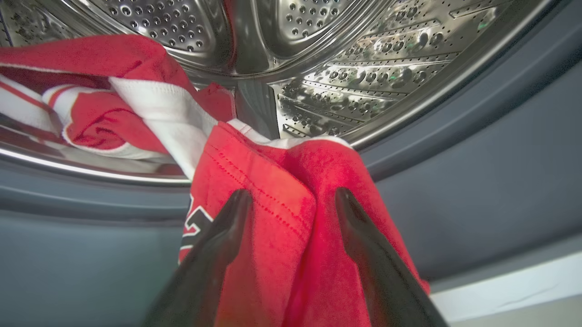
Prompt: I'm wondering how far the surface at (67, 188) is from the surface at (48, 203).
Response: They're about 0.013 meters apart.

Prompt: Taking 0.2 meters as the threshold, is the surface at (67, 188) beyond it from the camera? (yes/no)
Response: No.

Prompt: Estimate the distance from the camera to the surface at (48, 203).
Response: Roughly 0.125 meters.

